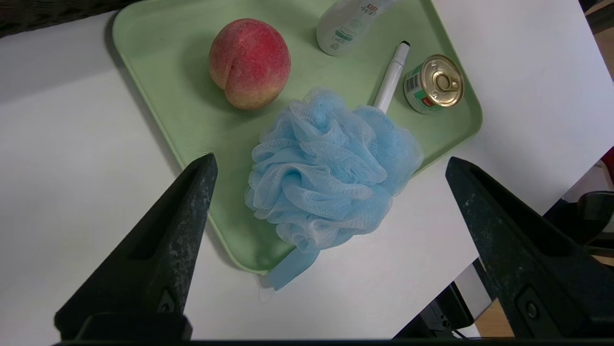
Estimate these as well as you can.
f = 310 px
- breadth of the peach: 2.6 inches
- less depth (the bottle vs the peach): the peach
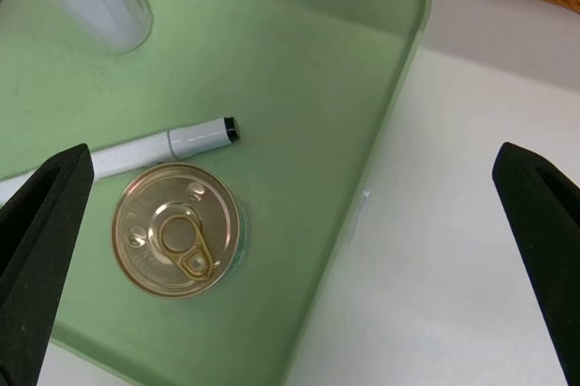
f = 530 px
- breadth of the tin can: 2.6 inches
